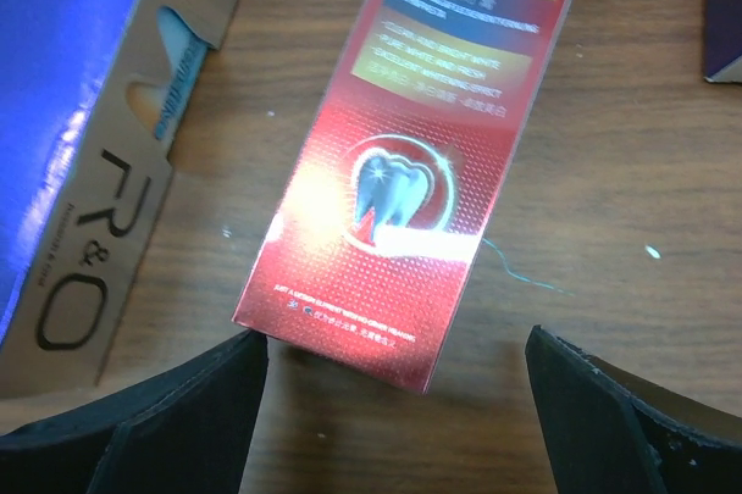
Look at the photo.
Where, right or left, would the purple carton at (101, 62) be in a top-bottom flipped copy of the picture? left
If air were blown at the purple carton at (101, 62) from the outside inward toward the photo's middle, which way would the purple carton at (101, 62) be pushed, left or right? right
